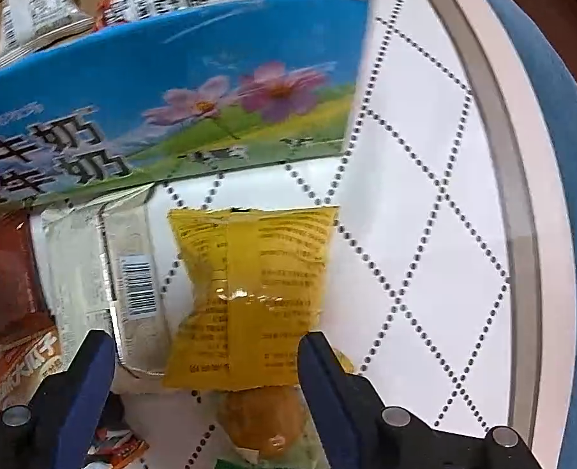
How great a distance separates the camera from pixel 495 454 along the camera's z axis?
0.209 ft

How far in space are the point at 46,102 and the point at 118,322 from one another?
108 millimetres

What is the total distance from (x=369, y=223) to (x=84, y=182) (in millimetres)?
132

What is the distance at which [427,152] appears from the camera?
0.180 m

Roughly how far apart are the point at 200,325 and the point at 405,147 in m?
0.125

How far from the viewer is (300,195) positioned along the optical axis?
17.8cm

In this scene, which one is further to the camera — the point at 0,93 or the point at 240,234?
the point at 240,234

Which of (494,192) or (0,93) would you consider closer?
(0,93)

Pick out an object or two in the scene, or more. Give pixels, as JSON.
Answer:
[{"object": "carton", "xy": [104, 124]}, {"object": "yellow bag", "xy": [253, 295]}]

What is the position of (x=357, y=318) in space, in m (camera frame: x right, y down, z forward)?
(0.031, 0.035, 0.165)

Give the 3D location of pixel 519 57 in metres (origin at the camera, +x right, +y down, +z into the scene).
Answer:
(0.141, -0.100, 0.184)

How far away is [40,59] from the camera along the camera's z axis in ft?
0.261

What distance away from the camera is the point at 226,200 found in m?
0.178

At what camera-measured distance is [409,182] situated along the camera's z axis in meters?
0.178

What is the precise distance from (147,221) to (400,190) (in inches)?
4.68

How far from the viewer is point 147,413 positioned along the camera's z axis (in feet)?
0.531

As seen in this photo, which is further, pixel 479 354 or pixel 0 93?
pixel 479 354

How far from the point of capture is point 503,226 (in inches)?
6.72
